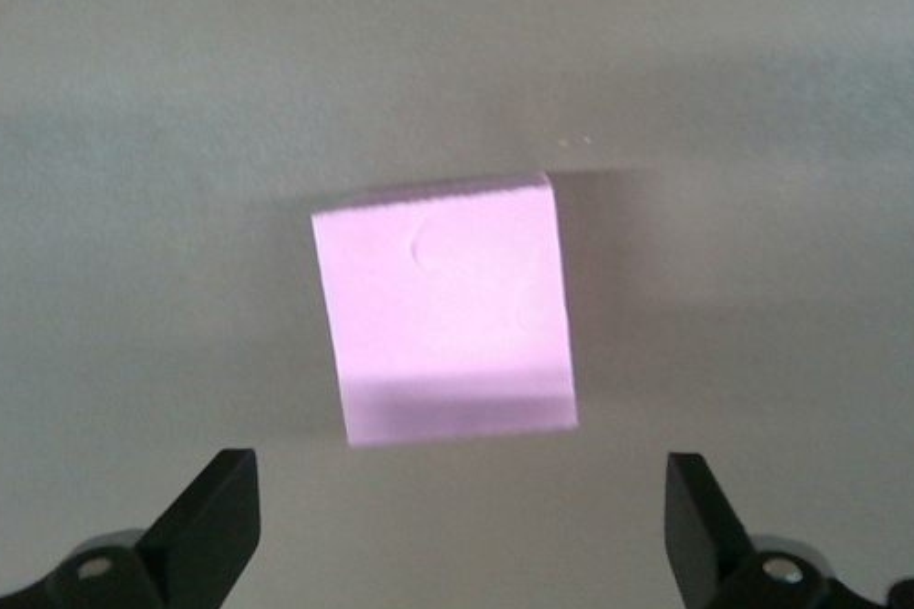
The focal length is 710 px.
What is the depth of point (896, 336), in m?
0.235
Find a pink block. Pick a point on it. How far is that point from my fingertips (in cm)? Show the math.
Where the fingertips would meet: at (461, 493), depth ≈ 16.4 cm
Pink block: at (440, 274), depth ≈ 17.7 cm
Ahead = object depth - fingertip depth = 17.7 - 16.4 = 1.3 cm
Right of the fingertips ≈ -0.6 cm
Down from the fingertips ≈ -5.0 cm
Total distance = √(ahead² + right² + down²) = √(1.3² + (-0.6)² + (-5.0)²) = 5.2 cm
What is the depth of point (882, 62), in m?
0.222
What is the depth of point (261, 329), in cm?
24.3
